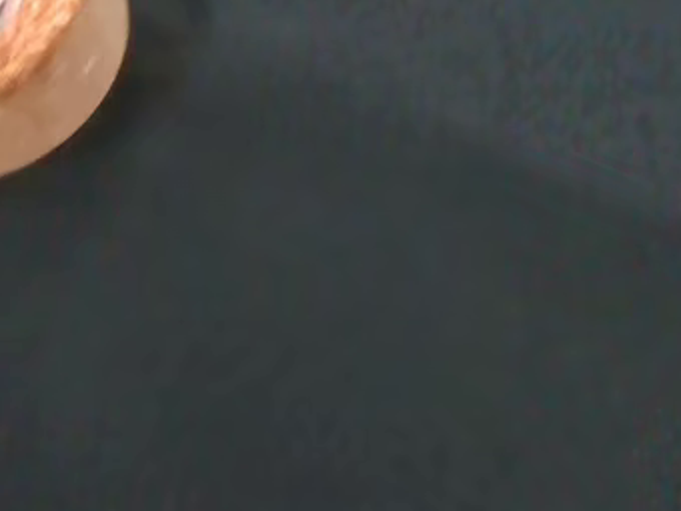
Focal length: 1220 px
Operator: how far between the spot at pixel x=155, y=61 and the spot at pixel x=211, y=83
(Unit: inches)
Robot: 0.6 in
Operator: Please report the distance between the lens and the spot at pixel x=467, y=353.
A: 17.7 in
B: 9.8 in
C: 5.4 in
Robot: B
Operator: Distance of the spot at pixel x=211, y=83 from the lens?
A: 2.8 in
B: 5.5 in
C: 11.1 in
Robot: C
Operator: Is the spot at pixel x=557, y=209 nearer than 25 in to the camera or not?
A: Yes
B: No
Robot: A
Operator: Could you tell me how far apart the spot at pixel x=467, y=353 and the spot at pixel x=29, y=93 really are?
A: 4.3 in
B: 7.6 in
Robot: A
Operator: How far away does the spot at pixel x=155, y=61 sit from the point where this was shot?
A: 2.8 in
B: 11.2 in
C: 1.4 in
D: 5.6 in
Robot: B
